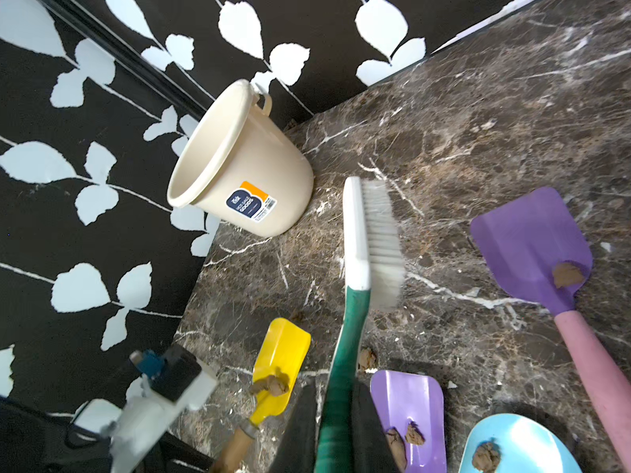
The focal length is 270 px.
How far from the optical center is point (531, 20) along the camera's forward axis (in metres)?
0.327

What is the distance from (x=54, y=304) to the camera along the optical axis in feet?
1.860

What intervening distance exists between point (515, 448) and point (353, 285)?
18.5cm

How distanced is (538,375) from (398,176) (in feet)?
0.855

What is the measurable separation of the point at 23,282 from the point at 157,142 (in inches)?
15.19

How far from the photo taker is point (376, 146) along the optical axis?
1.421ft

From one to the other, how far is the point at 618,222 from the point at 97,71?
0.923 m

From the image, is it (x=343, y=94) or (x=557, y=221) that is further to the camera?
(x=343, y=94)

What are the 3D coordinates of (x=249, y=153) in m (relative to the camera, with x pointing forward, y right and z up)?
(0.385, -0.093, 0.110)

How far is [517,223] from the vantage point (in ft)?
0.761

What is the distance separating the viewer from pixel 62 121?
595 mm

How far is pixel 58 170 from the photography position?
1.921 feet

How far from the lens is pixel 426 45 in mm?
457

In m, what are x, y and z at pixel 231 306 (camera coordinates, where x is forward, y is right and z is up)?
(0.537, -0.165, -0.130)

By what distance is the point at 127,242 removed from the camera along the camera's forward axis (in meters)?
0.657

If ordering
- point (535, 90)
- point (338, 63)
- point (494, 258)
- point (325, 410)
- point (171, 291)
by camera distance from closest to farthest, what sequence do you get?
point (325, 410), point (494, 258), point (535, 90), point (338, 63), point (171, 291)

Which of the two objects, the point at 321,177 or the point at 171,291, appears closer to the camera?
the point at 321,177
